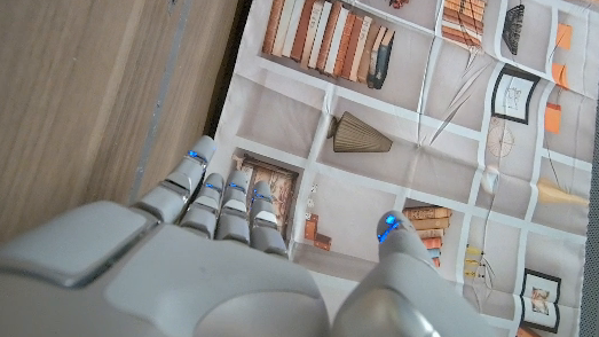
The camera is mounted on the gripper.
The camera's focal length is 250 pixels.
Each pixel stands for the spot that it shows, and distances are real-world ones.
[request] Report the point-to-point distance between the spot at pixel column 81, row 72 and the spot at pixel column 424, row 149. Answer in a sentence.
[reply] The estimated distance from the spot at pixel column 424, row 149 to the spot at pixel column 81, row 72 is 56.0 cm.
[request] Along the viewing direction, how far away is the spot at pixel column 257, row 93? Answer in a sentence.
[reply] The distance from the camera to the spot at pixel column 257, row 93 is 47.8 cm.
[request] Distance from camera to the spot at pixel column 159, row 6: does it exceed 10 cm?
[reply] yes
